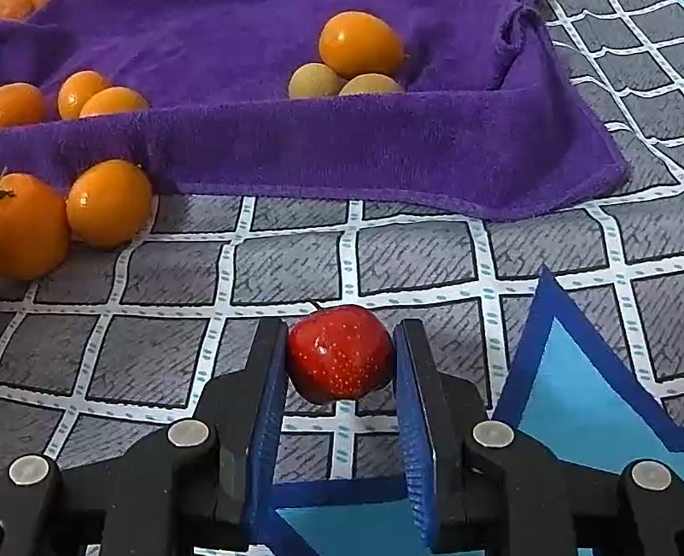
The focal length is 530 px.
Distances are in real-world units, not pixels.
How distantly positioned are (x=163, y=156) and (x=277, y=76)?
90mm

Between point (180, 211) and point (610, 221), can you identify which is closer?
point (610, 221)

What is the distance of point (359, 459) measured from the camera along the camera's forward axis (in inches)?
5.17

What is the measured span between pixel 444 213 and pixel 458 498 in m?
0.12

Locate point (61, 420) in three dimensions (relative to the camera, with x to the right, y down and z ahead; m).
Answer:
(-0.087, 0.048, 0.145)

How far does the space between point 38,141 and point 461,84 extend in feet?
0.62

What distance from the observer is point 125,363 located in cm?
15.9

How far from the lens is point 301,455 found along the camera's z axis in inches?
5.26

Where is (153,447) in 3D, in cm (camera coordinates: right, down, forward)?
(-3.0, 2.8, 7.7)

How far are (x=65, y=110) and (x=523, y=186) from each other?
21.8 centimetres

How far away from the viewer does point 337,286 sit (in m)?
0.17

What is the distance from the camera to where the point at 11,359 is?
0.16 meters

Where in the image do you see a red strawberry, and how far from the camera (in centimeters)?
[340,354], 10.9 centimeters

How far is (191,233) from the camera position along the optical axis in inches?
7.80

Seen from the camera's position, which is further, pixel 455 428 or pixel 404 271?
pixel 404 271

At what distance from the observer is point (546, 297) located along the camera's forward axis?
15.0 centimetres

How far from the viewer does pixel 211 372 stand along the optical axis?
0.502 feet

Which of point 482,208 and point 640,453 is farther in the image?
point 482,208
